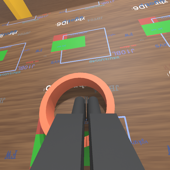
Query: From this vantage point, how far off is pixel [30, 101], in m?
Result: 0.164 metres
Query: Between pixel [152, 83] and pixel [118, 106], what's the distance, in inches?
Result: 2.4 inches
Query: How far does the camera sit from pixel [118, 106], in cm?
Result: 13.6 centimetres
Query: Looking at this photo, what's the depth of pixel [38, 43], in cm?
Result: 23.9 centimetres
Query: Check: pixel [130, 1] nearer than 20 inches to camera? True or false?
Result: True
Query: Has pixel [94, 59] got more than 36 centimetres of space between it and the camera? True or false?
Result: False
